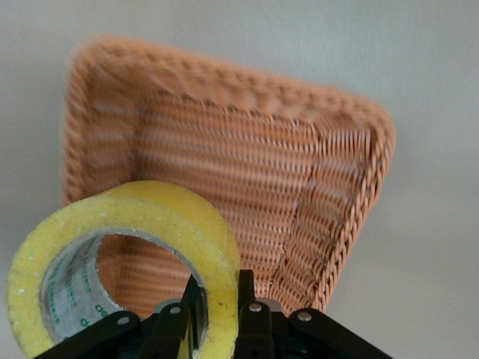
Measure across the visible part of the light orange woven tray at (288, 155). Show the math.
Actual span ≈ 24.2 cm
Edge pixels: (68, 84), (362, 223)
Span in pixels = √((362 - 68)² + (223 - 84)²) = 325 px
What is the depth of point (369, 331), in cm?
34.1
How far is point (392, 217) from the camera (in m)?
0.294
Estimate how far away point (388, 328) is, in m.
0.340
